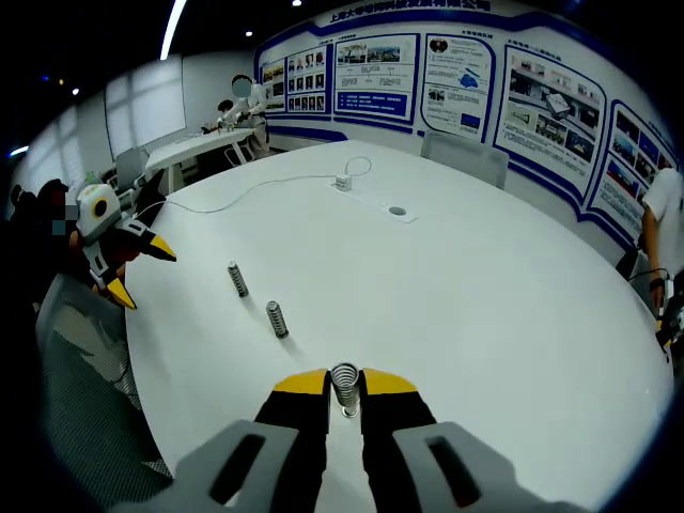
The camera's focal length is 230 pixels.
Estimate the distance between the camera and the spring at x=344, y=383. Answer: Approximately 4.5 inches.
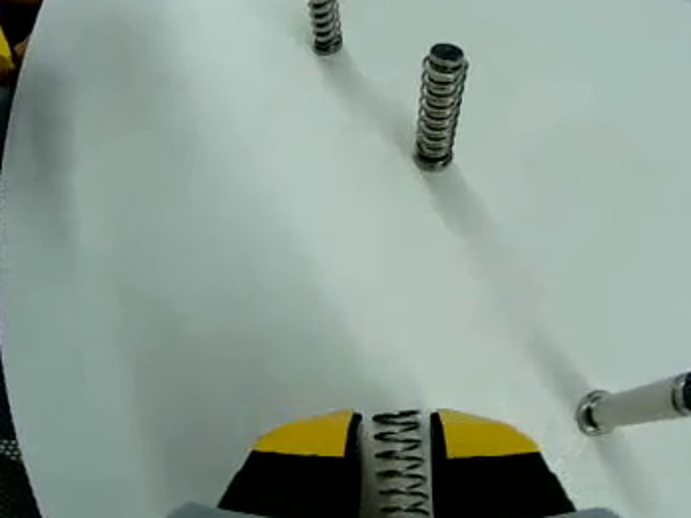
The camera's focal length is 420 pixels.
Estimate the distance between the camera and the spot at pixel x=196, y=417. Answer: Approximately 5.4 inches.
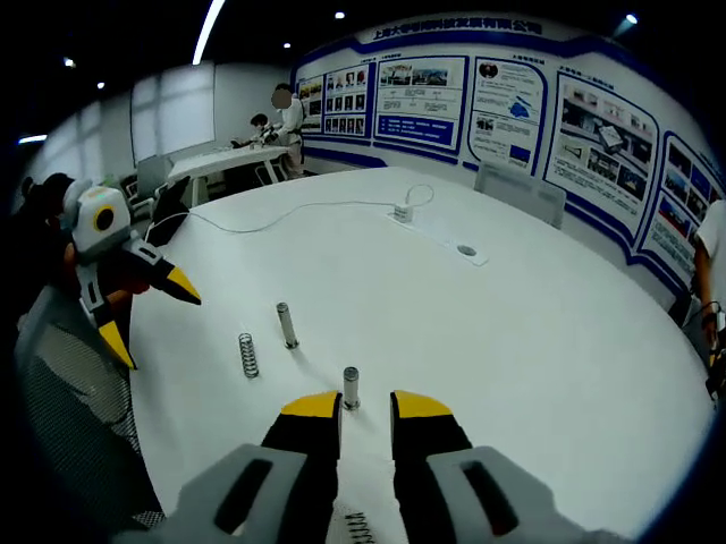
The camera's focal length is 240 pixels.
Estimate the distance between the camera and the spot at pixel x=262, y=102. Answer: Approximately 129.2 inches.
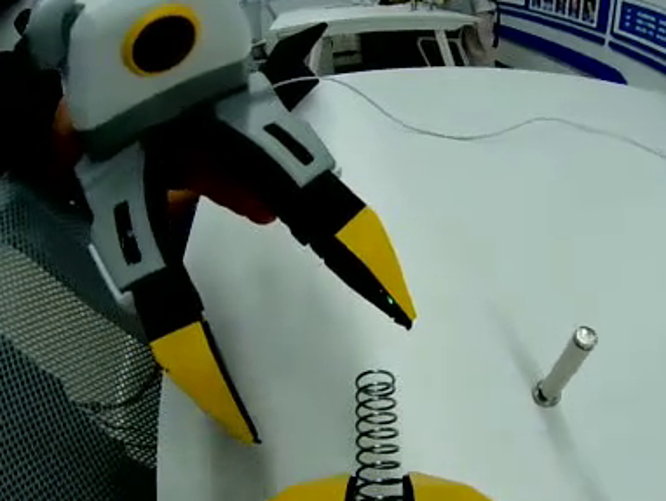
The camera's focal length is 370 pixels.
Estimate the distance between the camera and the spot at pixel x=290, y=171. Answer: Approximately 5.6 inches.
